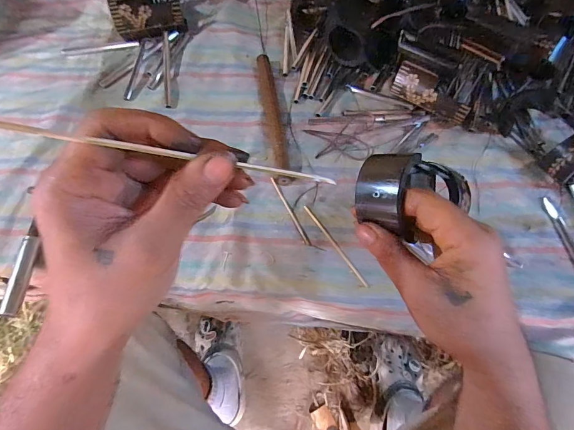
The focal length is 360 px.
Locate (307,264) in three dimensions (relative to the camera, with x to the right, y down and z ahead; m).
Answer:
(0.023, 0.056, 0.409)

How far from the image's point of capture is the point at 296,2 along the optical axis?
535 millimetres

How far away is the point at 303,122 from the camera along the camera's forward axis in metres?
0.492

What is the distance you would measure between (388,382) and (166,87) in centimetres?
71.4

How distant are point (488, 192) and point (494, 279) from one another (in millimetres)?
267

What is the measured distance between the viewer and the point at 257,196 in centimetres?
44.5

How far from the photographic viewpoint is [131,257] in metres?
0.170

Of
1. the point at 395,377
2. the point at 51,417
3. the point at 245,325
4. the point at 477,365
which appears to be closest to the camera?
the point at 51,417

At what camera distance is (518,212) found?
1.418 feet

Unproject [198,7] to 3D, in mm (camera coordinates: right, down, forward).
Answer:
(-140, -326, 567)

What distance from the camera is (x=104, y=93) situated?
0.524m

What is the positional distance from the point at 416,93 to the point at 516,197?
0.178m

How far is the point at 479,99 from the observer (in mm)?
492

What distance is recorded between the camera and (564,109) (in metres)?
0.465

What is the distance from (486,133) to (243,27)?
0.386 meters

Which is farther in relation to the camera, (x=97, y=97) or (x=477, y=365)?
(x=97, y=97)

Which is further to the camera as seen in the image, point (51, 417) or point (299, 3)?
point (299, 3)

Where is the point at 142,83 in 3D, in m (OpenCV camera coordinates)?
(-0.210, -0.192, 0.526)

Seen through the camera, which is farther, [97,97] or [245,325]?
[245,325]

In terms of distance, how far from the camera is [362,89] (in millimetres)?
511

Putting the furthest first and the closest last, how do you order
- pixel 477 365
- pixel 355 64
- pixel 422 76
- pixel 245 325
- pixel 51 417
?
pixel 245 325
pixel 355 64
pixel 422 76
pixel 477 365
pixel 51 417

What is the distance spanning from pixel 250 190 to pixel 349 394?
612mm

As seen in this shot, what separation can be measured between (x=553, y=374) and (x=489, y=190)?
0.213 metres
